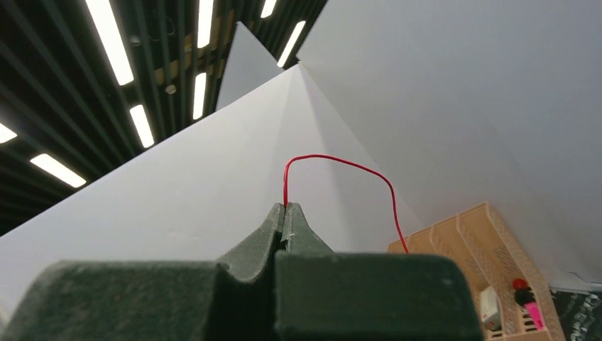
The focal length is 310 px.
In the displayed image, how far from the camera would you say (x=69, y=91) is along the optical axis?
2.289m

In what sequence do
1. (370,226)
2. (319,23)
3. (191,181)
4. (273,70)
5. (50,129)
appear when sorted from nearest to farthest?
(191,181)
(319,23)
(370,226)
(273,70)
(50,129)

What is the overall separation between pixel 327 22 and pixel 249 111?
35.3cm

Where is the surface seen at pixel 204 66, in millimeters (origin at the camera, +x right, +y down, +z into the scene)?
(-1073, -1189, 3400)

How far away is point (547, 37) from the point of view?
536mm

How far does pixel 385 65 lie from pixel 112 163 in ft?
12.196

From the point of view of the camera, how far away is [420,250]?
0.940 metres

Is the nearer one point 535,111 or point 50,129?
point 535,111

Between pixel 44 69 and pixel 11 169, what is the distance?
3.761 ft

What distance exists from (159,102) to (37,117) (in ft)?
3.785

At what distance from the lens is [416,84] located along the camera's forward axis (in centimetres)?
79.3

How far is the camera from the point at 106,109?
277.6 cm

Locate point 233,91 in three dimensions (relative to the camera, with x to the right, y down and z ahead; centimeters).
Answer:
(-34.1, -41.1, 153.3)

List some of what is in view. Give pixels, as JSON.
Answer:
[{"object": "cable", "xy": [334, 158]}]

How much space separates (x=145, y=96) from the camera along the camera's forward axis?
3.040m

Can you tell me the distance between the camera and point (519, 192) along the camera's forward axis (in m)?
0.745

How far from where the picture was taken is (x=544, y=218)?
2.409 feet

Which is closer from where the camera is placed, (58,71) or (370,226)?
(370,226)
